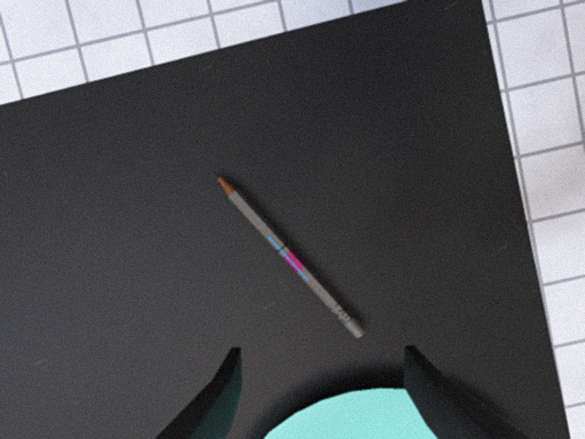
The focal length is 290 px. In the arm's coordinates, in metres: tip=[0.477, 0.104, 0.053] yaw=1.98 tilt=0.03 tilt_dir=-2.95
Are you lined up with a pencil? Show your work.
Pencil: pixel (293, 257)
Spot straight below the gripper: (308, 293)
Gap right in the image: about -0.010 m
Gap up in the image: about 0.026 m
Image right, in the arm's axes = (cos(yaw), sin(yaw)) = (cos(1.98), sin(1.98)) = (-0.398, 0.917)
Image up, in the arm's axes = (-sin(yaw), cos(yaw)) = (-0.917, -0.398)
Move = gap right * image right + gap up * image up = -0.010 * (-0.398, 0.917) + 0.026 * (-0.917, -0.398) = (-0.020, -0.020) m
Target = tip + move = (0.477, 0.104) + (-0.020, -0.020) = (0.457, 0.084) m
Distance to move = sqrt((-0.020)^2 + (-0.020)^2) = 0.028 m
Lined up (within 0.02 m)? 0.028 >= 0.02, so no
